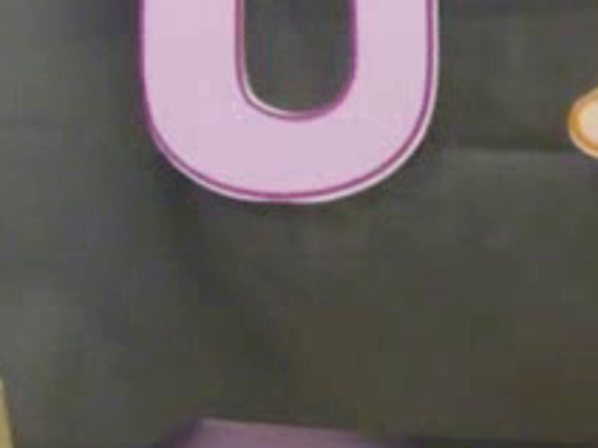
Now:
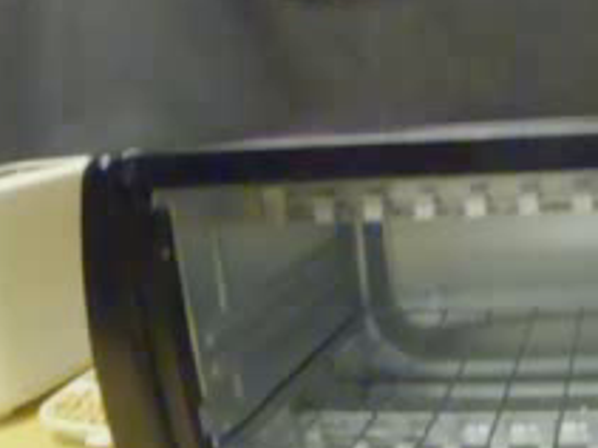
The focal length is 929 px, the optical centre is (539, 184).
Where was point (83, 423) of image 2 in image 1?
out of view
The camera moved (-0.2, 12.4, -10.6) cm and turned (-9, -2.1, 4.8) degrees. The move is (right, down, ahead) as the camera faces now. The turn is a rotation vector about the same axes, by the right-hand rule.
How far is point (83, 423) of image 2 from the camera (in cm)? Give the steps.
In image 1: out of view, so can't triangulate
Estimated depth ≈ 44.8 cm
